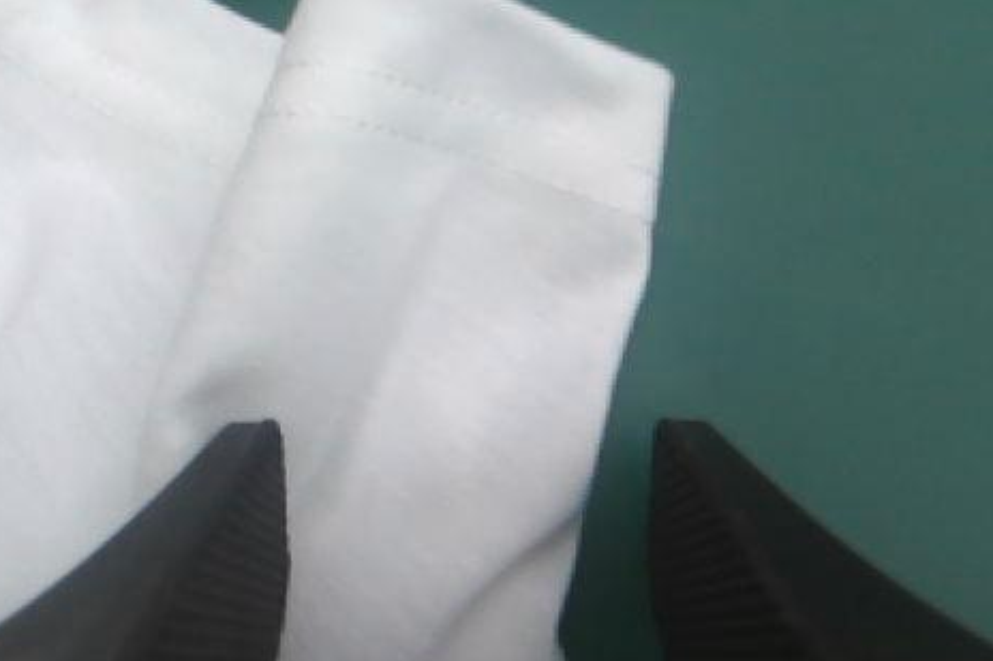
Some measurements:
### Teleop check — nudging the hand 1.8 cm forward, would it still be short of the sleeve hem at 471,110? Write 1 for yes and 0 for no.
1

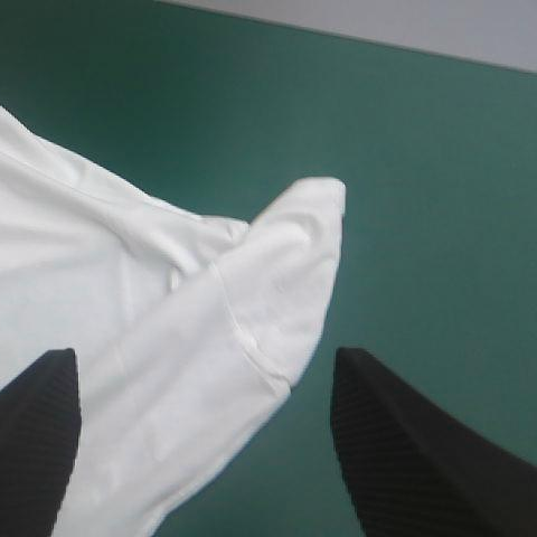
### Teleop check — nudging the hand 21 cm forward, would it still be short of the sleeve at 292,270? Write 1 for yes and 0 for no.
1

